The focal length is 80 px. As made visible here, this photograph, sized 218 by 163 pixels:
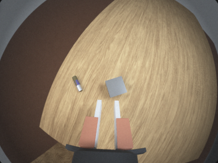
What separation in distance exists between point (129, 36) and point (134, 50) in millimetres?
68

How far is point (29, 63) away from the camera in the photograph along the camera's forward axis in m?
1.052

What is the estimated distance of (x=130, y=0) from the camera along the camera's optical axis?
14.28 inches

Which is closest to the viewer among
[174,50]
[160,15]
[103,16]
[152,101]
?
[152,101]

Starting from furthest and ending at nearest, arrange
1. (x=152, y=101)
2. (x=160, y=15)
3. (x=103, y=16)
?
1. (x=160, y=15)
2. (x=103, y=16)
3. (x=152, y=101)

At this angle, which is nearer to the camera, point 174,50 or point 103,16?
point 174,50

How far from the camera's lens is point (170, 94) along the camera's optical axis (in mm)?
240

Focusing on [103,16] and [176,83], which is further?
[103,16]

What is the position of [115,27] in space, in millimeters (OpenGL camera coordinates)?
(25, 220, -293)

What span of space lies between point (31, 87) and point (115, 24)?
1.502 m

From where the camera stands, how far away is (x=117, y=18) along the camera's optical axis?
30.7cm

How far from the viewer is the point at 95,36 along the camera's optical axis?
0.281 meters

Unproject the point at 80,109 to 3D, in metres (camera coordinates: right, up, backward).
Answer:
(-0.084, -0.082, -0.229)

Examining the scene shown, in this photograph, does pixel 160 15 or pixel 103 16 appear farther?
pixel 160 15

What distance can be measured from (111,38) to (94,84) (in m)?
0.181

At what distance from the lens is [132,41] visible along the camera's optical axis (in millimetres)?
279

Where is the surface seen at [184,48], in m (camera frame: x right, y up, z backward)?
(0.396, 0.173, -0.288)

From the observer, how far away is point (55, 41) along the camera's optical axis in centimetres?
113.5

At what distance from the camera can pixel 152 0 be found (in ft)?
1.288

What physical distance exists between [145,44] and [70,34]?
1348 millimetres

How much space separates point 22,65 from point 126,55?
203.3 cm

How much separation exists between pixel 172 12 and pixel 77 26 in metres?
1.428

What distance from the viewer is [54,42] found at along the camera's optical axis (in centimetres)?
112.7
